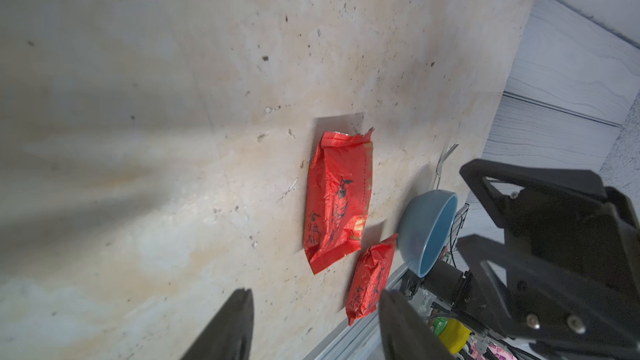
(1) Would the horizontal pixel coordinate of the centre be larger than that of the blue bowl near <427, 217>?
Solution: No
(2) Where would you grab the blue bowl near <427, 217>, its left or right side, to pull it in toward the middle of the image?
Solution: Left
